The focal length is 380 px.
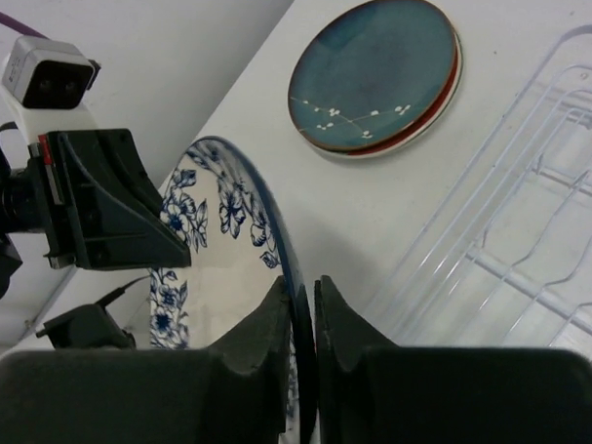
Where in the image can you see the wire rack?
[535,232]

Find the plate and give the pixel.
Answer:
(234, 232)

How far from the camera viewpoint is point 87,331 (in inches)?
16.99

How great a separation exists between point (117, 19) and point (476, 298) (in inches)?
24.28

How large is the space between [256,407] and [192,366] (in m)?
0.022

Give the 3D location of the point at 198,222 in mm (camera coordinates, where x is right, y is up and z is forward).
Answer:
(-61, 0, 244)

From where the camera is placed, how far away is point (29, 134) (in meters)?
0.259

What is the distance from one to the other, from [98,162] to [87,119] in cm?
5.1

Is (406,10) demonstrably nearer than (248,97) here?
Yes

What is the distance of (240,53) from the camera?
0.708 meters

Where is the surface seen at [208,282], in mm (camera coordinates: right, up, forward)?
(-55, -38, 243)

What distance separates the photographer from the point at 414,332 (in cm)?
38.9

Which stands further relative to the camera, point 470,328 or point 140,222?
point 470,328

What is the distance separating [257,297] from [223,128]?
0.492 m

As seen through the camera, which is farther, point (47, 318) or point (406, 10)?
point (47, 318)

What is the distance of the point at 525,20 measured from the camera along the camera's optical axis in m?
0.426

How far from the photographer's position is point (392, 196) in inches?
17.57

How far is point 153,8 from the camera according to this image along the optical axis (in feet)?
1.950

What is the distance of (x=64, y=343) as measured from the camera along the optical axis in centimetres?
42.0
